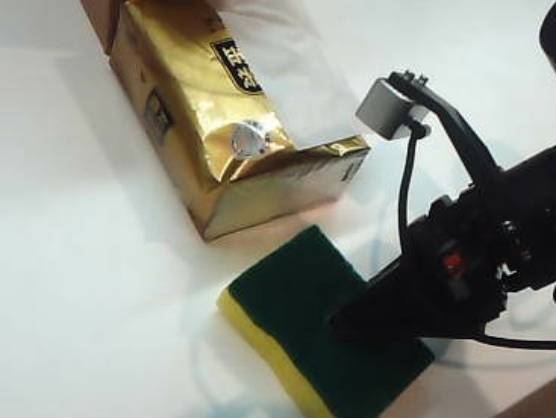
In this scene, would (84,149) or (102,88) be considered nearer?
(84,149)

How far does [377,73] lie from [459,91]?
0.070 metres

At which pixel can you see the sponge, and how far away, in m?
[323, 355], 0.350 m

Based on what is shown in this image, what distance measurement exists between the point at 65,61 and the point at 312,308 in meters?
0.219

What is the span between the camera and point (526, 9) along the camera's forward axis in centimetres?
61.5

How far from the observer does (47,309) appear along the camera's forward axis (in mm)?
354

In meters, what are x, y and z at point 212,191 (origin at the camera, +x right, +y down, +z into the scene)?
(-0.034, -0.009, 0.368)

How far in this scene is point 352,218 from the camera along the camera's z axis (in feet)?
1.436

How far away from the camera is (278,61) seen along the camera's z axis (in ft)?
1.330

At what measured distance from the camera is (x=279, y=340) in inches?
13.76

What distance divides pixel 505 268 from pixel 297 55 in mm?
187

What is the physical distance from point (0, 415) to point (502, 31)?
19.11 inches

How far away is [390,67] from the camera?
20.59 inches

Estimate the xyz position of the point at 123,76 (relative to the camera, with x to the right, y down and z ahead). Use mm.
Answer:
(-93, -80, 429)

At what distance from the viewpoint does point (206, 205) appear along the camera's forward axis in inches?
14.84

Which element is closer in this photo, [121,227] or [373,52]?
[121,227]

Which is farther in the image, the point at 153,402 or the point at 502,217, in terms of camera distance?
the point at 153,402

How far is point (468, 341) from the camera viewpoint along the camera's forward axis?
1.353ft
